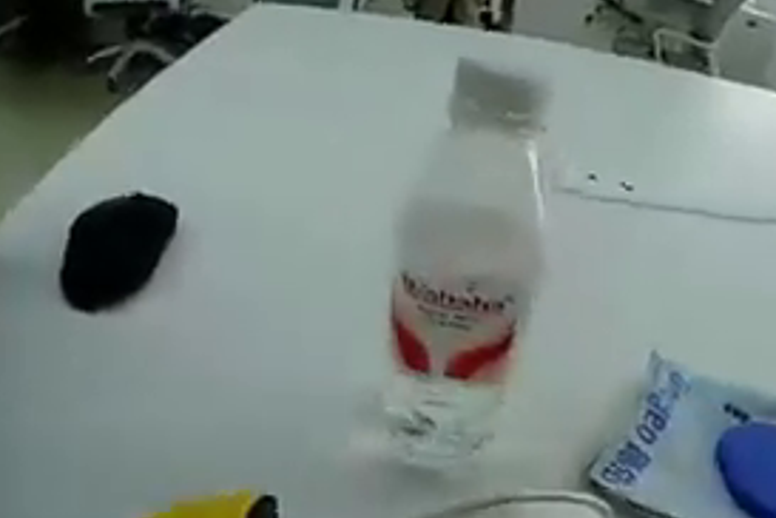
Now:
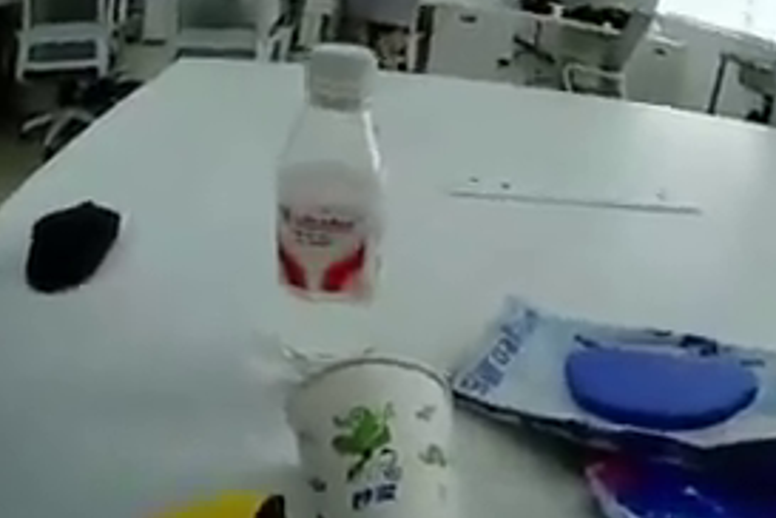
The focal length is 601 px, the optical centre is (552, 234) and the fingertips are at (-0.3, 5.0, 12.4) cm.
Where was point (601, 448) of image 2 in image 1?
out of view
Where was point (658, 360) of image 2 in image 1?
out of view
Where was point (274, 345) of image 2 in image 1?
[371, 406]
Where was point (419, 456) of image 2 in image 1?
out of view
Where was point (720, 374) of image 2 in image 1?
out of view
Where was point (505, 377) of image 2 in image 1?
[651, 461]
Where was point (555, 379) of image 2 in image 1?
[706, 464]
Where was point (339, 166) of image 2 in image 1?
[488, 215]
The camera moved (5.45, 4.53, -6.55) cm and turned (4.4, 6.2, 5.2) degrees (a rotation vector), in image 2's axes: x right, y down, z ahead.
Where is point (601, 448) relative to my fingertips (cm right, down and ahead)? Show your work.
Same point in image 1: out of view, so can't triangulate
Depth ≈ 27.7 cm
Right of the camera ≈ 2.3 cm
Down from the camera ≈ 10.3 cm
Offset = (right, down, depth) - fingertips = (2.3, 10.3, 27.7) - (-0.3, 5.0, 12.4) = (2.6, 5.3, 15.3) cm
If I closed now, would that point be between the fingertips? no
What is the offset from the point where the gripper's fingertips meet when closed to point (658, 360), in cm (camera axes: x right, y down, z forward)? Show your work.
Same point in image 1: out of view, so can't triangulate
Depth ≈ 34.1 cm
Right of the camera ≈ 6.1 cm
Down from the camera ≈ 7.3 cm
Offset = (right, down, depth) - fingertips = (6.1, 7.3, 34.1) - (-0.3, 5.0, 12.4) = (6.4, 2.3, 21.7) cm
If I closed now, would that point be between the fingertips? no
